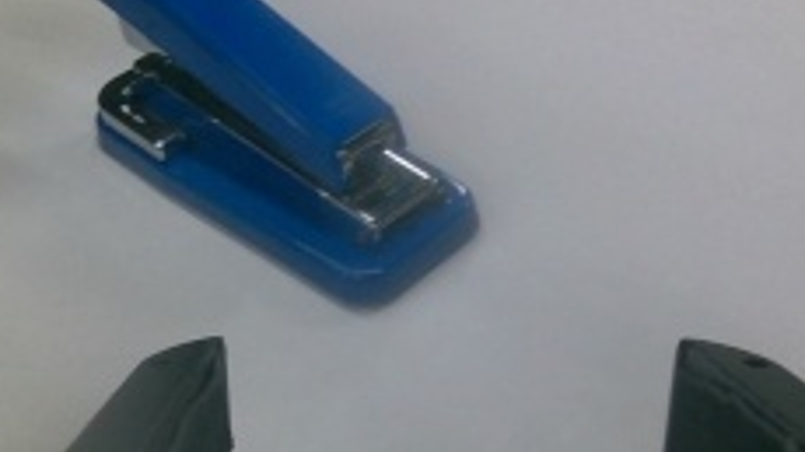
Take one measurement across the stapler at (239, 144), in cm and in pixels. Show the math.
True span ~ 6.0 cm
Opposite edges: (189, 206), (320, 46)
Span in pixels = sqrt((320 - 189)**2 + (206 - 46)**2) = 207 px
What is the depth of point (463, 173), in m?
0.233
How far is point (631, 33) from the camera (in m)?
0.278
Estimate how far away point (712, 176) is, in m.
0.223
